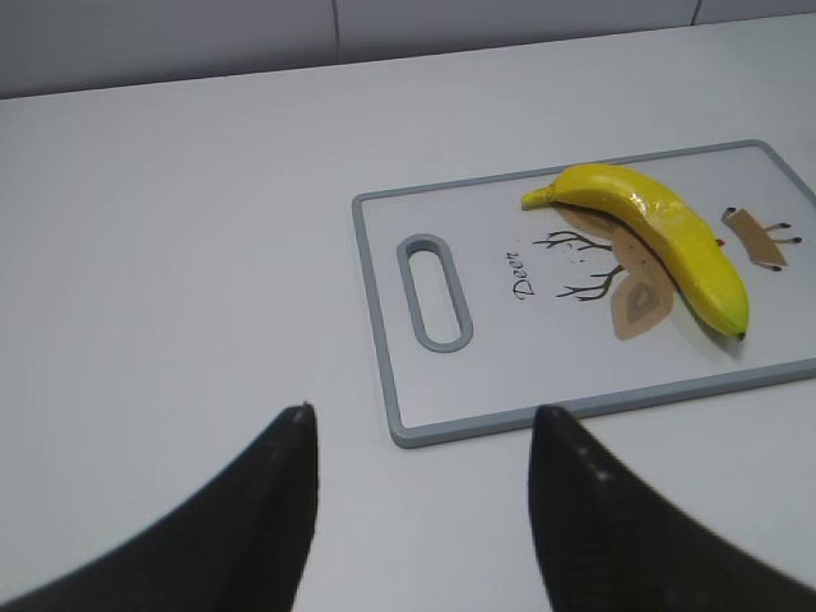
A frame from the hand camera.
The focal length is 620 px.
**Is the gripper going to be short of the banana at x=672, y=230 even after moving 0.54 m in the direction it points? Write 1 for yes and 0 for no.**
0

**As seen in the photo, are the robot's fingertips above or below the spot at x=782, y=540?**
above

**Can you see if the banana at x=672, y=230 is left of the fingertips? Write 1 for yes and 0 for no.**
0

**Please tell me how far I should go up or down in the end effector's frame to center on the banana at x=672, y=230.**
0.043 m down

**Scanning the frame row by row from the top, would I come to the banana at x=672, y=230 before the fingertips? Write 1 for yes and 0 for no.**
1

